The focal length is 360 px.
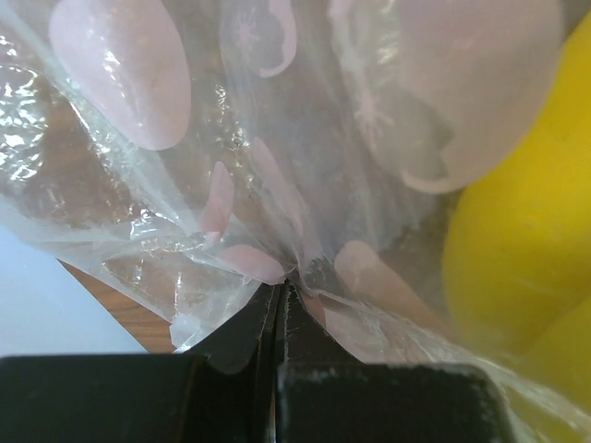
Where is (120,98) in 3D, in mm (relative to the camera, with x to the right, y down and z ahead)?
(-63, -44, 124)

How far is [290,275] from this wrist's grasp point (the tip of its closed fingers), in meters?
0.012

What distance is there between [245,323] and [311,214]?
0.048 metres

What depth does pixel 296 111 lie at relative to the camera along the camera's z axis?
115mm

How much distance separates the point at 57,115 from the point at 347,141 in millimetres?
113

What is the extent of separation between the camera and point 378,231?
12.2 centimetres

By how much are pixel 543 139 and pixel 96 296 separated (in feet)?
0.777

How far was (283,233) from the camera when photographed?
13.4 cm

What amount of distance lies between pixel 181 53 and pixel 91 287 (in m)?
0.161

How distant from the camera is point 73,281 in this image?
21.5 cm

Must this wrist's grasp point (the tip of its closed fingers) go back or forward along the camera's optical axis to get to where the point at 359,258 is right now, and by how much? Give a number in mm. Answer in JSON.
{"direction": "back", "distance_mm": 19}

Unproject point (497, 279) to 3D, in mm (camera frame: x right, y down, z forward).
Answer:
(54, 15, 99)

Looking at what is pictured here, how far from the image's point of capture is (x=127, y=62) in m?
0.115

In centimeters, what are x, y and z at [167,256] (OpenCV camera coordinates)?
(-5.9, 1.4, 15.8)

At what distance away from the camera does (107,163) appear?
0.474ft

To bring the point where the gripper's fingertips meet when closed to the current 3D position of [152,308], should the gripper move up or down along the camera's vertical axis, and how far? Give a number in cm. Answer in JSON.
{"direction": "down", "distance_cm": 2.1}

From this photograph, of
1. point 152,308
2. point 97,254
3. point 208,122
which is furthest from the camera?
point 152,308

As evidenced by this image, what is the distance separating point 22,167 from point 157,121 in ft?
0.229

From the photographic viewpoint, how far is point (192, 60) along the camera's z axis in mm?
115

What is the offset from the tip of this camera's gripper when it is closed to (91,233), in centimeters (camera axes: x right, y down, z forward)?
(-8.7, -2.1, 1.4)

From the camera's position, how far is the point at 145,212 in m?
0.149

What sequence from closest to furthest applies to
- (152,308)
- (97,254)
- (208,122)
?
(208,122)
(97,254)
(152,308)

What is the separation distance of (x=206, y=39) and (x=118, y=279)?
0.122m

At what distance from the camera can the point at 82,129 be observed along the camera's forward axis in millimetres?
141

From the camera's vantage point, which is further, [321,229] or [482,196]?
[321,229]

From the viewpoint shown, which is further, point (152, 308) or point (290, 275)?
point (152, 308)
